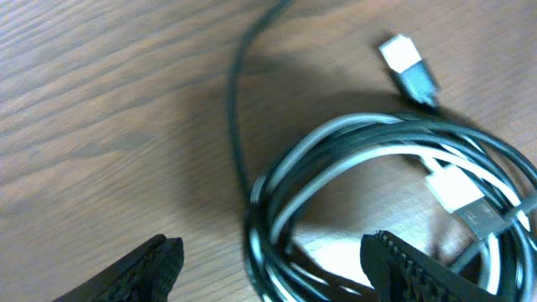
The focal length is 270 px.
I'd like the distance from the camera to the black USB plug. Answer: Roughly 128 millimetres
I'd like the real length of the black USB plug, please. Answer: Roughly 40 millimetres
